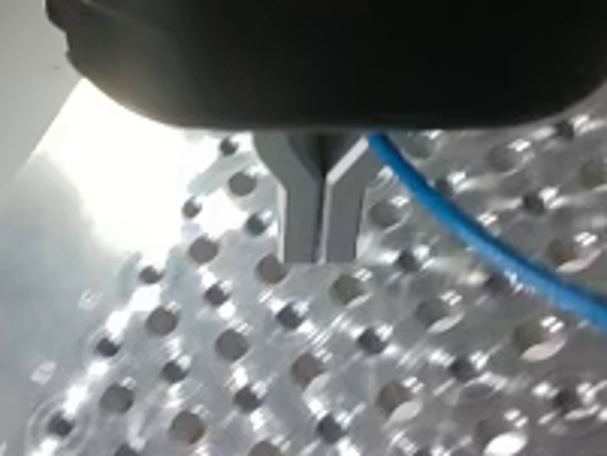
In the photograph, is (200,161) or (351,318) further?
(200,161)

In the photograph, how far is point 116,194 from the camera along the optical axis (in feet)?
0.786

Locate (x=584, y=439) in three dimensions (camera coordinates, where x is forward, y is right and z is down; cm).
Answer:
(16.7, 4.9, 3.7)

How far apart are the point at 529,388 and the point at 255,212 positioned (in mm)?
78

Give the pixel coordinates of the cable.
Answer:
(575, 300)

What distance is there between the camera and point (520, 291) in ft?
0.613

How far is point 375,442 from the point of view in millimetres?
178

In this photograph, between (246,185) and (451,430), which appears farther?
(246,185)

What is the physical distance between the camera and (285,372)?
193mm

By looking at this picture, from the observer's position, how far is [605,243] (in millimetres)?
187

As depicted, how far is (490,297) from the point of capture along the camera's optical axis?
18.8 cm

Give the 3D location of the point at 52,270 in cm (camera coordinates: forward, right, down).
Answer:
(23.2, -6.4, 1.1)

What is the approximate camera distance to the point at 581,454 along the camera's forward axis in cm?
16.5

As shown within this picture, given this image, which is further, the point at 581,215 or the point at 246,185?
the point at 246,185

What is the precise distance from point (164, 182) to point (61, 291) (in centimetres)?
3.8

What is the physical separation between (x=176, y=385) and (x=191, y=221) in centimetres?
4.4

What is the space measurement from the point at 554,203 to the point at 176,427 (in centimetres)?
9.2

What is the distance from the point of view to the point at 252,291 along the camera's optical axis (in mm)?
208
